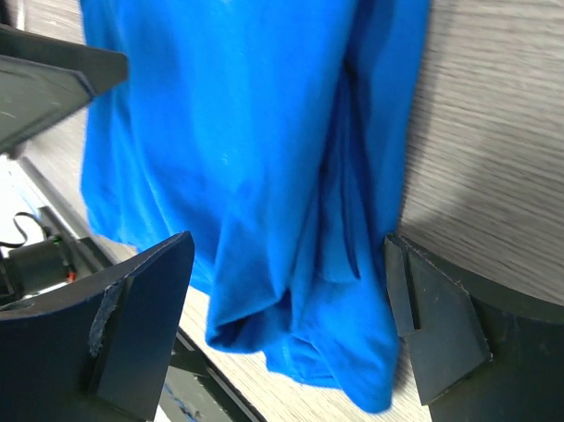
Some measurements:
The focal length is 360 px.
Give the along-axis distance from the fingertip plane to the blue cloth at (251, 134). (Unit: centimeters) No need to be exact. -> Along the gripper's pointing direction, the blue cloth lies ahead of the fingertips by 4 centimeters.
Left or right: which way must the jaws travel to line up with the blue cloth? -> Measured against the claw, the blue cloth lies left.
